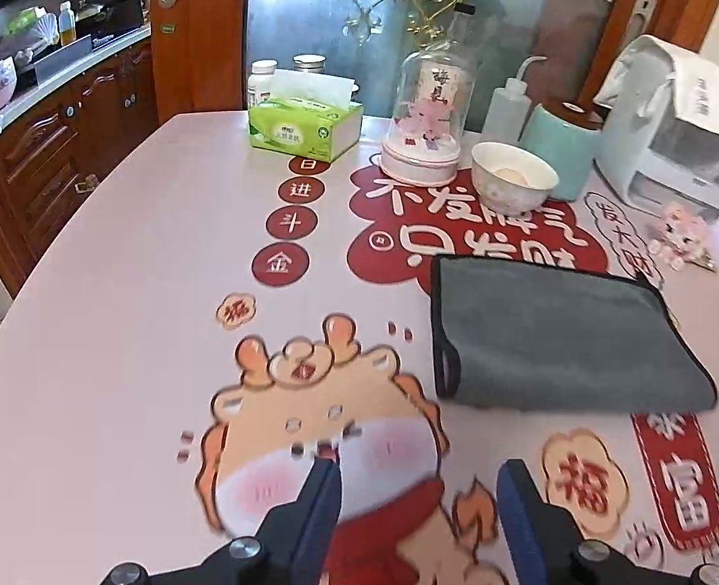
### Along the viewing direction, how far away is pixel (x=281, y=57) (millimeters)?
Depth: 640 mm.

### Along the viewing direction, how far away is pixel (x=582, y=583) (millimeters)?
Depth: 57 mm.

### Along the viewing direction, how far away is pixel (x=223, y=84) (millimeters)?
Depth: 661 mm.

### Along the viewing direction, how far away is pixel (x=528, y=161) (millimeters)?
Depth: 504 mm.

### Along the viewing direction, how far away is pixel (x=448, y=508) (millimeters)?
Depth: 246 mm.

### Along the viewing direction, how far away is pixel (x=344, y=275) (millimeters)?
Depth: 393 mm.

